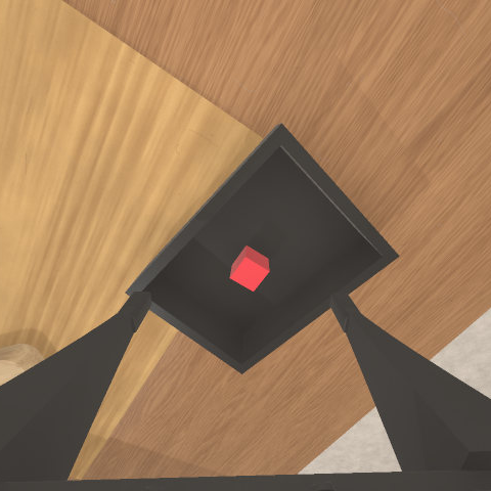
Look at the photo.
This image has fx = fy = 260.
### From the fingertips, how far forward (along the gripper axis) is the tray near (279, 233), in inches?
About 2.6 inches along the axis.

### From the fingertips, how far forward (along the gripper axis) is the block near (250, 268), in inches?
About 1.9 inches along the axis.

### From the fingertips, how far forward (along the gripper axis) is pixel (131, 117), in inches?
About 2.8 inches along the axis.

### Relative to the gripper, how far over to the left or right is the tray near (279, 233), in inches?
It comes to 1.1 inches right.

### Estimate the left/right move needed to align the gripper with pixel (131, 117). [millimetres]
Approximately 72 millimetres left.

